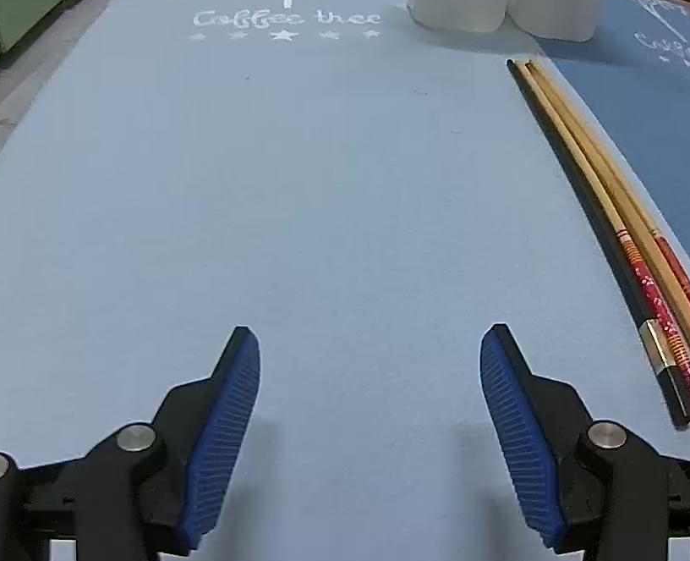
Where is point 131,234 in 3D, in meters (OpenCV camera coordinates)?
(-0.084, -0.016, 0.192)

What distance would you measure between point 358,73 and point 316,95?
0.034 metres

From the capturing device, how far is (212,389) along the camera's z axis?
9.6 centimetres

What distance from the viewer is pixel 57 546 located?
11.6cm

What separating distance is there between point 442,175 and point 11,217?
194 millimetres

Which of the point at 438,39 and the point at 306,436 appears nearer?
the point at 306,436

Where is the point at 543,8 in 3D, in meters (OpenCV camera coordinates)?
(0.139, -0.186, 0.306)

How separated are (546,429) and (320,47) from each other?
27.0cm

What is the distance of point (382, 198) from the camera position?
20.9cm

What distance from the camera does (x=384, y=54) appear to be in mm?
288

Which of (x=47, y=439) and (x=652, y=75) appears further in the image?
(x=652, y=75)

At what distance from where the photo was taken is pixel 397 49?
0.292 meters

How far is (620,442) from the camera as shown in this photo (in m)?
0.074

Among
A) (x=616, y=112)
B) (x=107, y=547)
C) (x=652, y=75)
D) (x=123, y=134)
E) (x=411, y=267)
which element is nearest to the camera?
(x=107, y=547)

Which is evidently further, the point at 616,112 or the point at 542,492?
the point at 616,112

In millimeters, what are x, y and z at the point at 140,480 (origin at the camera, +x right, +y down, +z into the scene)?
(-32, 32, 73)

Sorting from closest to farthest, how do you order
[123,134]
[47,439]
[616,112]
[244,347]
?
1. [244,347]
2. [47,439]
3. [123,134]
4. [616,112]

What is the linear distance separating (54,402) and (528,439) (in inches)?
5.49

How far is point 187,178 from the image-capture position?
213 mm

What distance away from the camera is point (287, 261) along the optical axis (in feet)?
0.612

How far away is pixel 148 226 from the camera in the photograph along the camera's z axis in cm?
19.5

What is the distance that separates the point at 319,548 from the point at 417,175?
154mm

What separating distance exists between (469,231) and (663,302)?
82 mm
